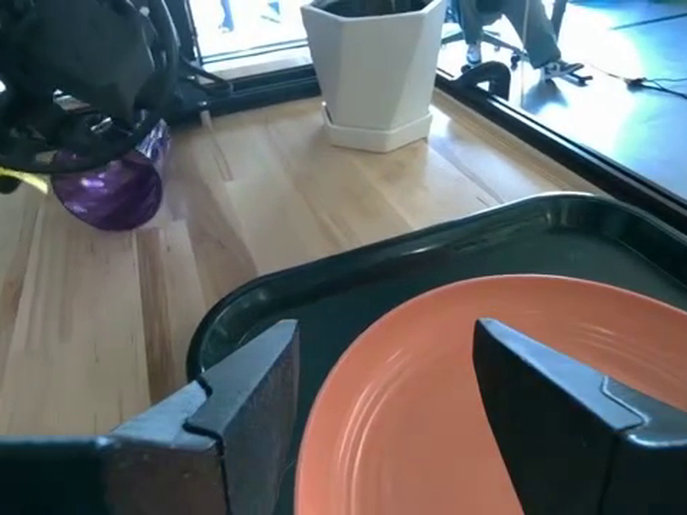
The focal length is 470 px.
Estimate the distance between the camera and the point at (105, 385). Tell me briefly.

11.5in or so.

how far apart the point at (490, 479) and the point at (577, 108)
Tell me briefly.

Roughly 114.7in.

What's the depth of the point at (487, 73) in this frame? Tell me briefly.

Maybe 23.6in.

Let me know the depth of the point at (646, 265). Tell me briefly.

The camera is 13.6in from the point at (646, 265).

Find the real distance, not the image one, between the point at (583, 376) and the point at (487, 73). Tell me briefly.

They're about 23.8in apart.

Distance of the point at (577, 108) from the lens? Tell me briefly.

The camera is 104.7in from the point at (577, 108).

